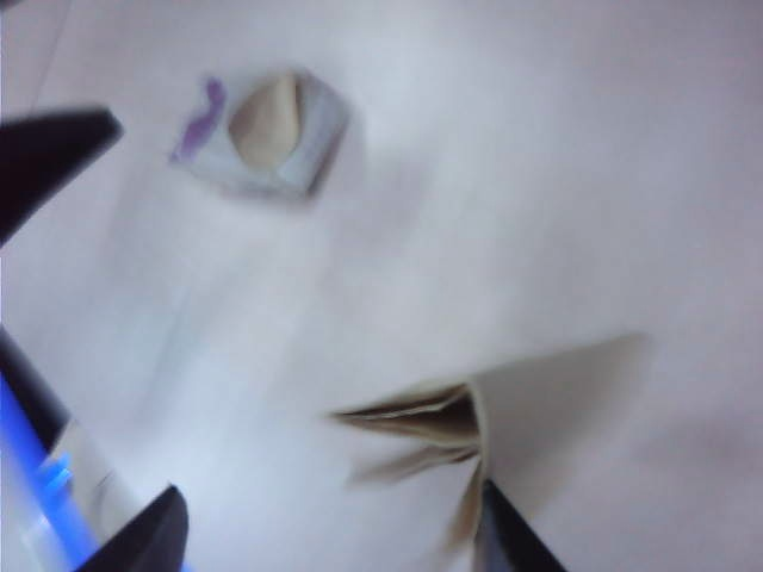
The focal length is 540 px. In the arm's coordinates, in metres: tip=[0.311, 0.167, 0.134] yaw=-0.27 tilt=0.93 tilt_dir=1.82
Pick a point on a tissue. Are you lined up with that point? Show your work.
Tissue: at (477, 417)
Where the gripper would land if lowered straight down: (534, 458)
Gap right in the picture ≈ -0.019 m
Gap up in the picture ≈ 0.011 m
Picture right, in the arm's axes = (cos(yaw), sin(yaw)) = (cos(-0.27), sin(-0.27)) = (0.964, -0.267)
Picture up, in the arm's axes = (-sin(yaw), cos(yaw)) = (0.267, 0.964)
Move = gap right × picture right + gap up × picture up = -0.019 × (0.964, -0.267) + 0.011 × (0.267, 0.964) = (-0.015, 0.016) m
Target = tip + move = (0.311, 0.167) + (-0.015, 0.016) = (0.296, 0.183) m
Length of the move = √((-0.015)² + 0.016²) = 0.022 m
Lined up (within 0.02 m)? 0.022 ≥ 0.02, so no
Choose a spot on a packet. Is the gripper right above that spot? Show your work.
Packet: at (264, 134)
Where the gripper would land if lowered straight down: (534, 458)
Gap right in the picture ≈ -0.109 m
Gap up in the picture ≈ 0.133 m
Picture right, in the arm's axes = (cos(yaw), sin(yaw)) = (cos(-0.27), sin(-0.27)) = (0.964, -0.267)
Picture up, in the arm's axes = (-sin(yaw), cos(yaw)) = (0.267, 0.964)
Move = gap right × picture right + gap up × picture up = -0.109 × (0.964, -0.267) + 0.133 × (0.267, 0.964) = (-0.070, 0.157) m
Target = tip + move = (0.311, 0.167) + (-0.070, 0.157) = (0.241, 0.324) m
Length of the move = √((-0.070)² + 0.157²) = 0.172 m
Lined up (within 0.02 m)? 0.172 ≥ 0.02, so no
